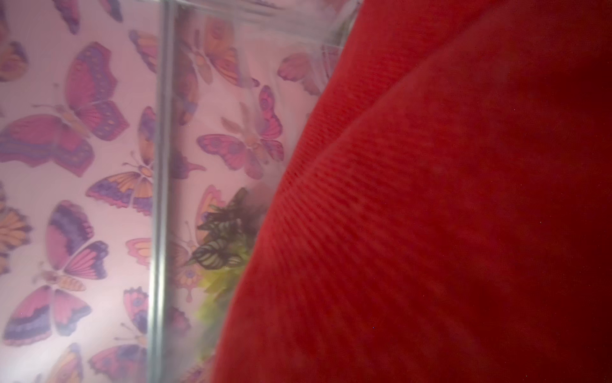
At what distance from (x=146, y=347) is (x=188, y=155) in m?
0.452

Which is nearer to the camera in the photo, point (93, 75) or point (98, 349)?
point (93, 75)

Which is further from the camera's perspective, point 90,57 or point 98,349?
point 98,349

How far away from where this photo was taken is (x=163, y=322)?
0.517 metres

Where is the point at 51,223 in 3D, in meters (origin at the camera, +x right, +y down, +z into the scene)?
(-0.537, 0.073, 0.462)

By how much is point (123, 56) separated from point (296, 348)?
0.626 metres

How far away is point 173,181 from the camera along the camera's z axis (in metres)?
0.499

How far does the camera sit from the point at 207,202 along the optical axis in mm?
520

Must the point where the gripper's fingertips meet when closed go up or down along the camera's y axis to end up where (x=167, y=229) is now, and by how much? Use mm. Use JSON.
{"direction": "down", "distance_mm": 39}

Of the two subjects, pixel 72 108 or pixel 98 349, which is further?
pixel 98 349

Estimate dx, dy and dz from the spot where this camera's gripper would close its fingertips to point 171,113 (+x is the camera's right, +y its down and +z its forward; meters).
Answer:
(-0.284, -0.201, 0.375)

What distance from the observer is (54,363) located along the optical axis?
1.604 ft

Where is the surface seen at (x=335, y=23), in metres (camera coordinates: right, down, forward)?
(0.083, -0.361, 0.507)

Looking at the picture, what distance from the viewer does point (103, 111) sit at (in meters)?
0.459

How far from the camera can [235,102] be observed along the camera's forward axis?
0.511 metres

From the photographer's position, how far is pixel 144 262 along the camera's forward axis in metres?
0.506

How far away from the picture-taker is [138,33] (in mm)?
457

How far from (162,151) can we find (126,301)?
0.345 meters

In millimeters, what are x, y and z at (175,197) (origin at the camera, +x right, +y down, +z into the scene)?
(-294, 21, 504)

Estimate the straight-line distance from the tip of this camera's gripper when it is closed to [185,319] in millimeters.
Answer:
587

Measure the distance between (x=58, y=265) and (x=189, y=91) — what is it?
18.13 inches

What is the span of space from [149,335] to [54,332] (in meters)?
0.196

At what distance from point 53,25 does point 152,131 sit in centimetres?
24.9

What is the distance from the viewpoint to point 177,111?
48.6cm

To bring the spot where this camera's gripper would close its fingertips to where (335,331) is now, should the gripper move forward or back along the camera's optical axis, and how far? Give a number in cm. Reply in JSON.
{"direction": "back", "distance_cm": 4.7}
